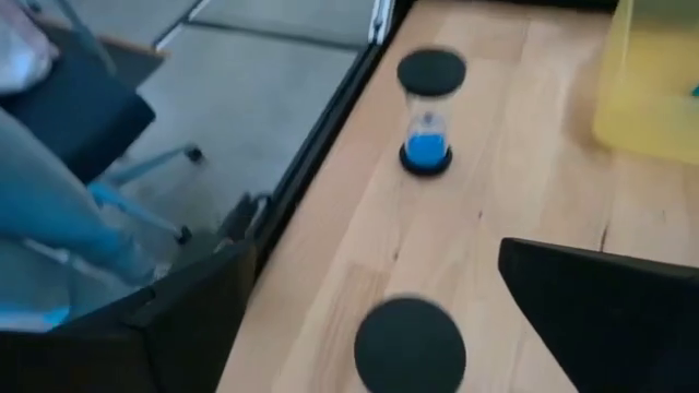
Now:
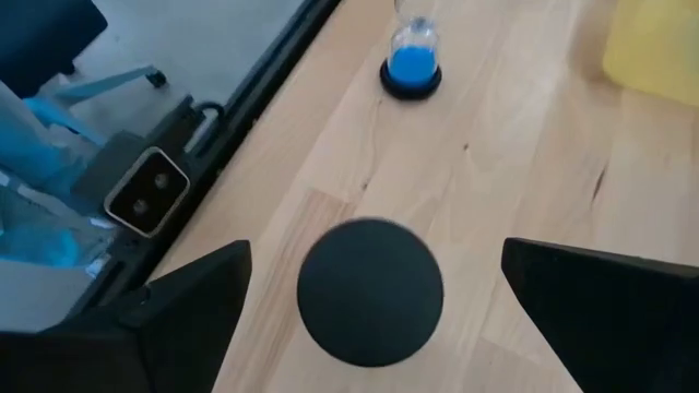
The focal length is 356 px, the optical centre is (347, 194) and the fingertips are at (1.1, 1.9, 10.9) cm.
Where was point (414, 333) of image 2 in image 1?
[445, 384]
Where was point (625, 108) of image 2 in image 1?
[619, 169]
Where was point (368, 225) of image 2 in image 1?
[402, 303]
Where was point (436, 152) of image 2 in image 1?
[454, 221]
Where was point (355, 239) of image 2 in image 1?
[393, 317]
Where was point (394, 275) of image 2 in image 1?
[425, 342]
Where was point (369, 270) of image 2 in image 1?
[406, 340]
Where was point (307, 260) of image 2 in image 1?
[357, 337]
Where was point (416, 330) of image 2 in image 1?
[445, 381]
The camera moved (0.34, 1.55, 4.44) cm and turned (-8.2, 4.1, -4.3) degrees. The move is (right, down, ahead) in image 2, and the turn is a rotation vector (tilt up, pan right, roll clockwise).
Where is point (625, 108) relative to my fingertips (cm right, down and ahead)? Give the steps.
Match in image 1: (619, 169)
Lens distortion: small
Corrected for the turn = (619, 169) rotated by (8.2, -4.1, 4.3) degrees = (587, 139)
Disparity in x = 587 - 625 = -38 px
Pixels from centre = 587 - 347 = 240 px
Depth = (focal length * move right - pixels from centre * move ahead) / disparity = (356 * 0.34 - 240 * 4.44) / (-38) = (121.04 - 1065.6) / (-38) = -944.56 / (-38) = 24.9 cm
Right of the camera ≈ 19.7 cm
Down from the camera ≈ -6.1 cm
From the fingertips = (right, down, depth) - fingertips = (19.7, -6.1, 24.9) - (1.1, 1.9, 10.9) = (18.6, -8.0, 14.0) cm
Between the fingers? no
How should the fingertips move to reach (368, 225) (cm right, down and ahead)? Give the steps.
Match in image 1: (402, 303)
Lens distortion: small
Corrected for the turn = (402, 303) rotated by (8.2, -4.1, 4.3) degrees = (369, 251)
Disparity in y = 251 - 225 = 26 px
Pixels from centre = 251 - 194 = 57 px
Depth = (focal length * move down - pixels from centre * move ahead) / disparity = (356 * 1.55 - 57 * 4.44) / 26 = (551.8 - 253.08) / 26 = 298.72 / 26 = 11.5 cm
Right of the camera = (x - centre x) * depth / focal length = (368 - 347) * 11.5 / 356 = 0.7 cm
Down from the camera = (y - centre y) * depth / focal length = (225 - 194) * 11.5 / 356 = 1.0 cm
From the fingertips = (right, down, depth) - fingertips = (0.7, 1.0, 11.5) - (1.1, 1.9, 10.9) = (-0.4, -0.9, 0.6) cm
Between the fingers? maybe
